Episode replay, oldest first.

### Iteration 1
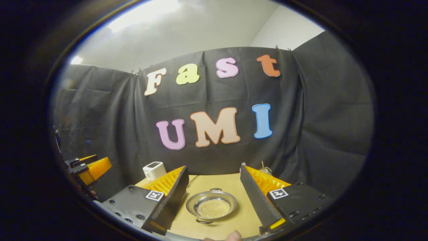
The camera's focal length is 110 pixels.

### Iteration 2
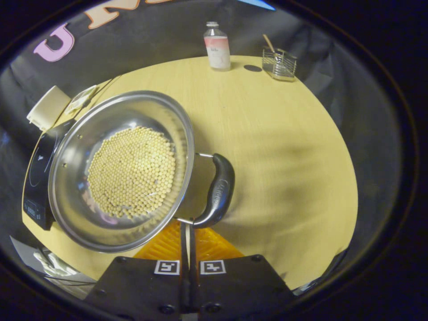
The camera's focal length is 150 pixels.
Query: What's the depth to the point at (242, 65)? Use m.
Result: 0.365
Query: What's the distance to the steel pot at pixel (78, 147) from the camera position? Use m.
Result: 0.196
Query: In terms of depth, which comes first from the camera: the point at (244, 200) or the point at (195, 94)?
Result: point at (244, 200)
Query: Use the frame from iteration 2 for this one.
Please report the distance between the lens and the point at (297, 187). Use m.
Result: 0.193
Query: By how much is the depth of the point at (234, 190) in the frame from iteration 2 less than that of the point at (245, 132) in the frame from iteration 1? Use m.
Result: 0.684
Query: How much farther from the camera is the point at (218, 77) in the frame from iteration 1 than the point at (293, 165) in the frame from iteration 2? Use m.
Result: 0.721
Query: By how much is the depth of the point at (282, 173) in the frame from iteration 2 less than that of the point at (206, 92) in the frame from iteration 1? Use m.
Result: 0.720
